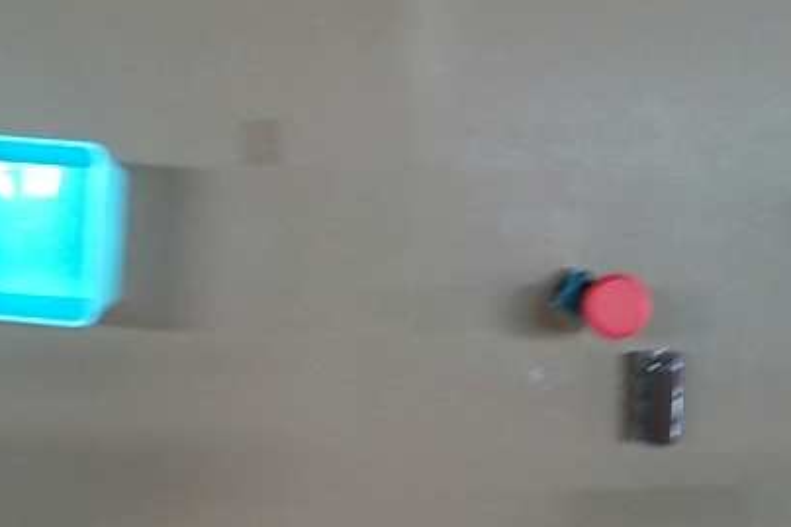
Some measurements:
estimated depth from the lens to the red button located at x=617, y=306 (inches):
17
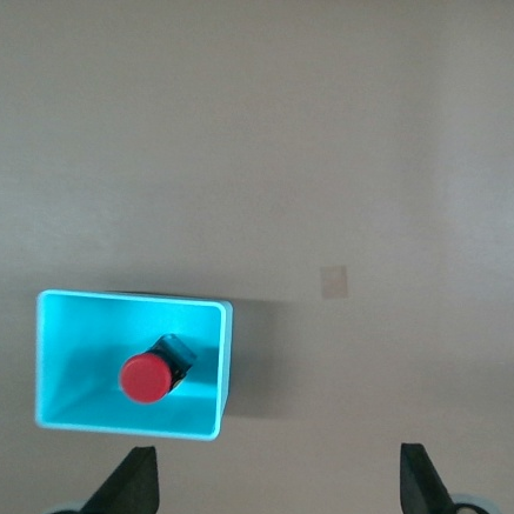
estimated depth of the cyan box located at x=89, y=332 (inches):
16
